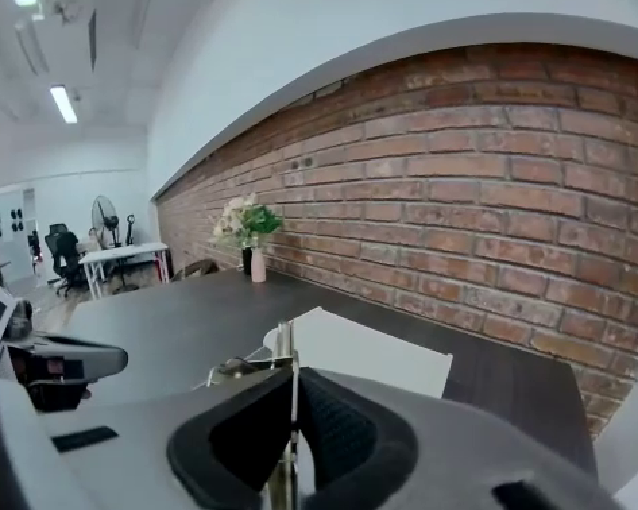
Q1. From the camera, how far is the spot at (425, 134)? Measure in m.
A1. 0.445

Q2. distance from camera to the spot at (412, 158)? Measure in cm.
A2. 47.9

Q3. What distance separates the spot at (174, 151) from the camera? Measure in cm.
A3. 149.6

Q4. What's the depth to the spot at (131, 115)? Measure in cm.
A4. 254.8

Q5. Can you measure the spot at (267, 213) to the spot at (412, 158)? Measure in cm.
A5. 49.0

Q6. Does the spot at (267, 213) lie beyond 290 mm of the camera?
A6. yes

